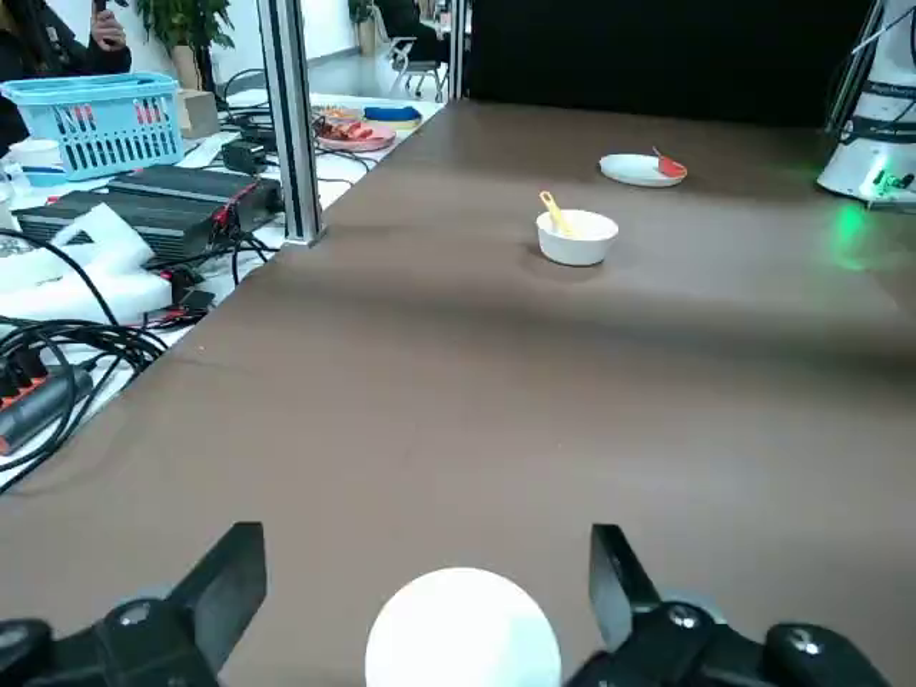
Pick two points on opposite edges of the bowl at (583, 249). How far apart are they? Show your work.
Physical span ~ 10.3 cm
Opposite edges: (538, 237), (611, 237)
Span in pixels = 611 - 538 = 73 px
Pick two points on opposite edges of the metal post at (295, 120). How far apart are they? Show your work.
Physical span ~ 4.8 cm
Opposite edges: (274, 123), (309, 119)
Span in pixels = sqrt((309 - 274)**2 + (123 - 119)**2) = 35 px
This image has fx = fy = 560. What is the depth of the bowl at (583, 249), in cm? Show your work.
Depth = focal length * physical span / span in pixels = 560 * 10.3 / 73 = 79.0 cm
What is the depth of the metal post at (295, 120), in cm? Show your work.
Depth = focal length * physical span / span in pixels = 560 * 4.8 / 35 = 76.8 cm
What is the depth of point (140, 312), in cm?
62.6
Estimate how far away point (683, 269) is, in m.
0.808
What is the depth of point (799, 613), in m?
0.371
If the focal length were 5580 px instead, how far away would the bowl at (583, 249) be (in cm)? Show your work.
Depth = focal length * physical span / span in pixels = 5580 * 10.3 / 73 = 787.3 cm
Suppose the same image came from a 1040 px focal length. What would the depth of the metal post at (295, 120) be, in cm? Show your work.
Depth = focal length * physical span / span in pixels = 1040 * 4.8 / 35 = 142.6 cm
